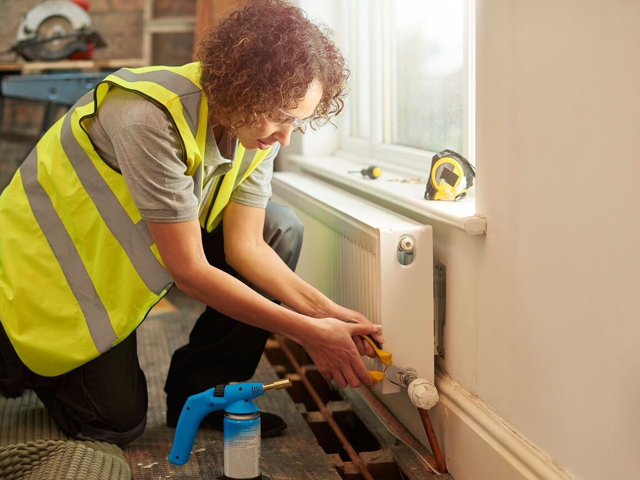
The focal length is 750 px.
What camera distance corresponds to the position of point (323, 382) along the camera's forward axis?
2224mm

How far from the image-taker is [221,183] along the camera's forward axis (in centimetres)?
166

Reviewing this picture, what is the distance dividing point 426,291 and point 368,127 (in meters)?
1.17

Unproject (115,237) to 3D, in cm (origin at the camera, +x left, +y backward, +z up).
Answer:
(42, -155, 1)

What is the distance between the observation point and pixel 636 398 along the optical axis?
3.50ft

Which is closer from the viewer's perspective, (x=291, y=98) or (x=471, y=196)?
(x=291, y=98)

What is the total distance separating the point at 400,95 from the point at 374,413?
101cm

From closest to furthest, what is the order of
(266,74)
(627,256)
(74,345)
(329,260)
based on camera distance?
(627,256) < (266,74) < (74,345) < (329,260)

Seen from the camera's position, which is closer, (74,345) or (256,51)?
(256,51)

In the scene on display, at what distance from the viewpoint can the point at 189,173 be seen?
1468 mm

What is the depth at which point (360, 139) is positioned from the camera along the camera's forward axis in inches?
104

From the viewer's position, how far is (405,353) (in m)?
1.61

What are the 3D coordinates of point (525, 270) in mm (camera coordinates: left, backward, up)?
(-359, -1319, -53)

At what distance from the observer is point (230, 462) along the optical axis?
1.47m

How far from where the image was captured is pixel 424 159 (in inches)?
83.1

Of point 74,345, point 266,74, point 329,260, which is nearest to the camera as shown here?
point 266,74

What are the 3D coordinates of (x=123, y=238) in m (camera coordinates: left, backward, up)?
(0.41, -1.54, 0.00)

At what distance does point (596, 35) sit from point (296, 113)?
0.52m

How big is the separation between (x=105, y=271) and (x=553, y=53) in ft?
3.19

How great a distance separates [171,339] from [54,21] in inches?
77.1

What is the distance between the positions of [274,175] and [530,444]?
62.1 inches

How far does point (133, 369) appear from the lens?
1.72 metres

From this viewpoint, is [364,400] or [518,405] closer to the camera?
[518,405]
